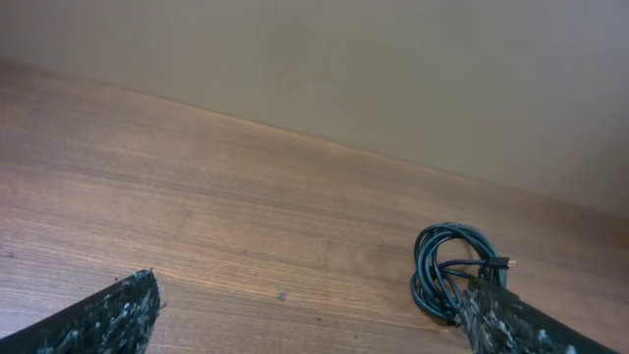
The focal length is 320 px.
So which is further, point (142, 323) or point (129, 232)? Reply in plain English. That would be point (129, 232).
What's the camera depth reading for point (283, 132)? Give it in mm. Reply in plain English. Looks like 611 mm.
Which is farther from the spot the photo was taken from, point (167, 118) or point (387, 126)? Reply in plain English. Point (387, 126), by depth.
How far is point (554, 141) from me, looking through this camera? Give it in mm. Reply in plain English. 646 mm from the camera.
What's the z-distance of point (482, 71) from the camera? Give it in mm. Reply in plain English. It's about 570 mm away.
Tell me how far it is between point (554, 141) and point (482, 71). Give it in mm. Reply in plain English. Somewhere around 235 mm.
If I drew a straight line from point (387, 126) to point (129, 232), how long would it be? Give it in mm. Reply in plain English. 476 mm
